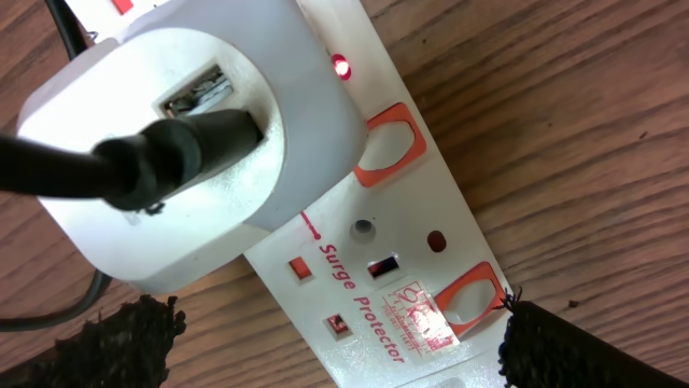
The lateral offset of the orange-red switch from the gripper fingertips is 1.6 inches to the right.
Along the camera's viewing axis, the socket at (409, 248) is 3.9 inches out.
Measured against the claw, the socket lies right.
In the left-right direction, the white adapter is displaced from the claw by 0.6 inches to the left.
